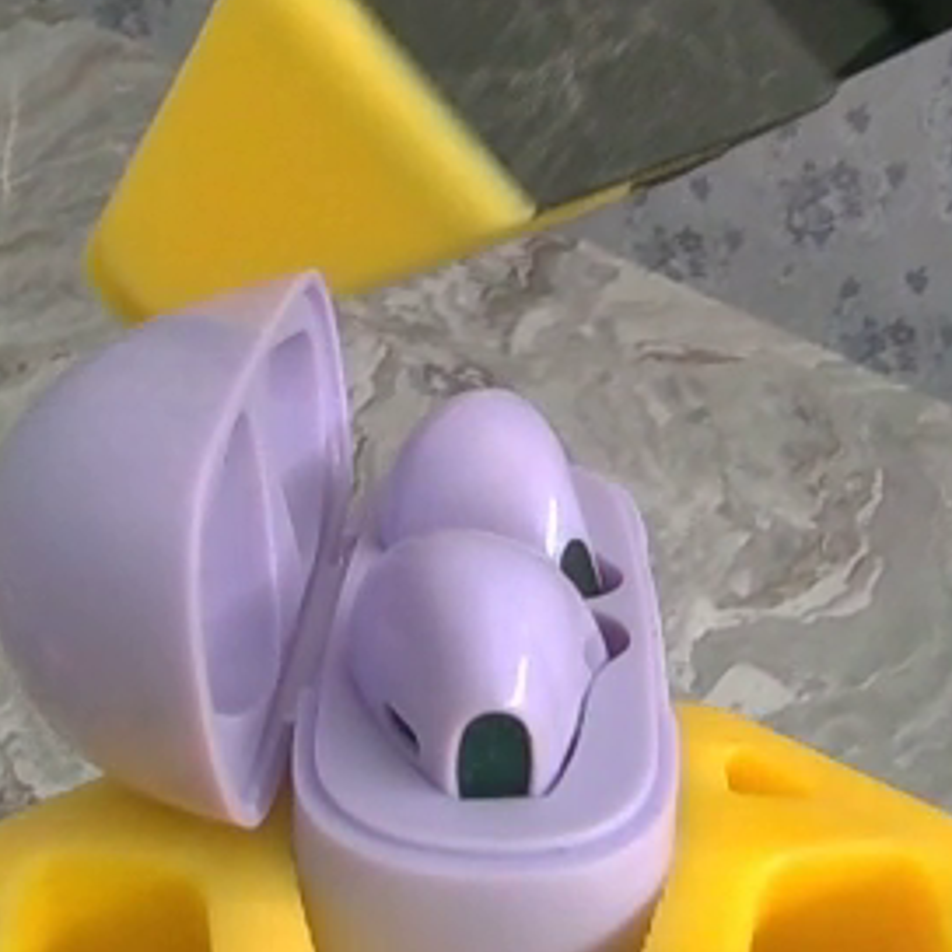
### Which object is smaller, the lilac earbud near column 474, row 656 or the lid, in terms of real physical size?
lilac earbud

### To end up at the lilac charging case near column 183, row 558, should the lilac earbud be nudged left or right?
left

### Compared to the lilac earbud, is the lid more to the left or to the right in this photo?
left

